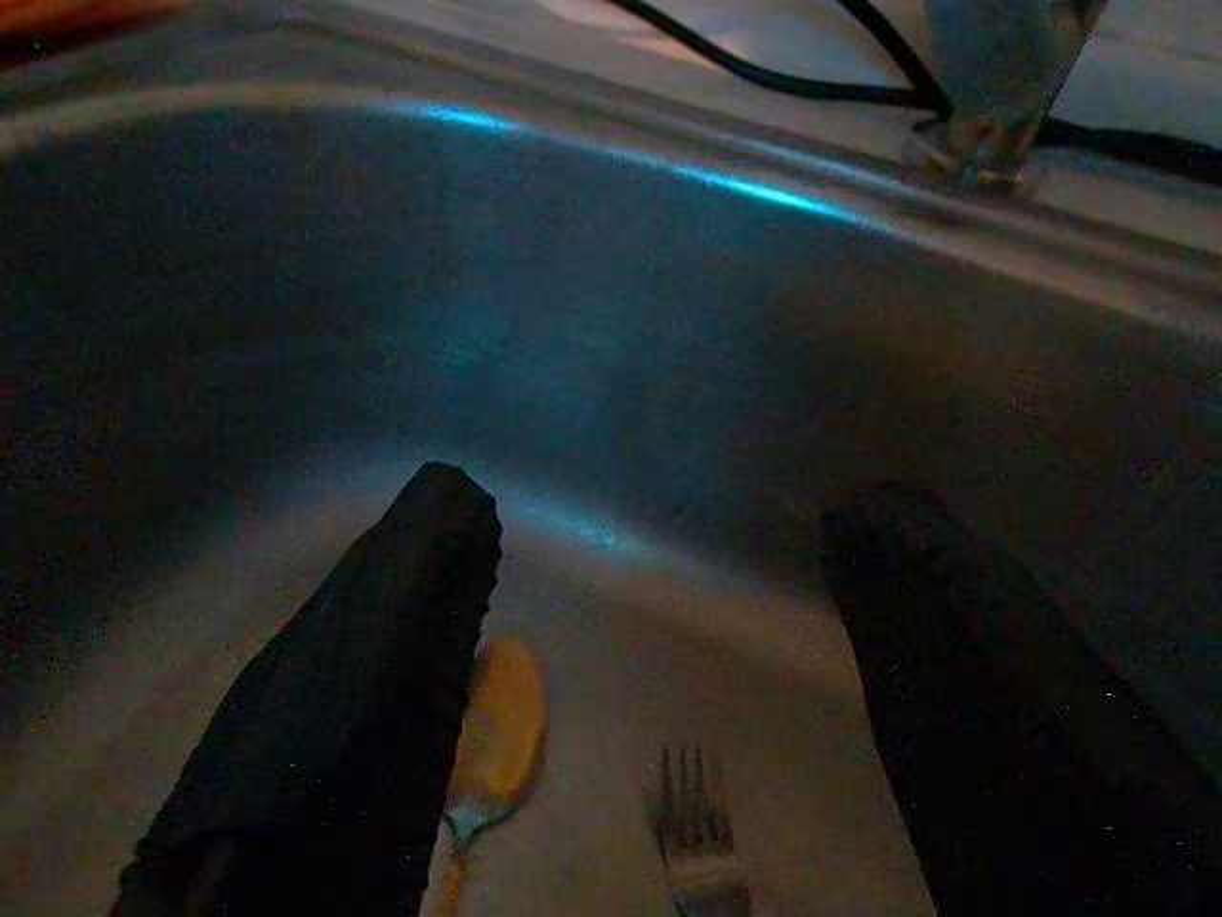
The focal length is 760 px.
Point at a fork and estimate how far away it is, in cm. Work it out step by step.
Position in the image: (707, 877)
Endpoints: (658, 840), (730, 824)
Apparent span = √((730 - 658)² + (840 - 824)²) = 74 px
True span ≈ 2.7 cm
Depth = focal length × true span / apparent span = 760 × 2.7 / 74 = 27.7 cm
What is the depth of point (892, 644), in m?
0.085
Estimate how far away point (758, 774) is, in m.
0.281
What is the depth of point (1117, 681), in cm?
6.5
